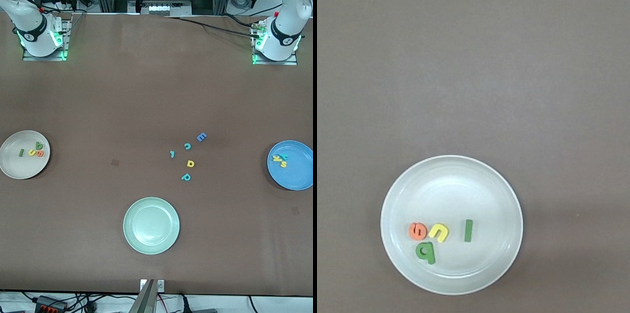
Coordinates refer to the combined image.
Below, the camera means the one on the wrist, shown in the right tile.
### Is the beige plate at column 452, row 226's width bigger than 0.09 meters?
Yes.

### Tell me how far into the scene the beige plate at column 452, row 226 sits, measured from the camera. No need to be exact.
Approximately 22 inches.

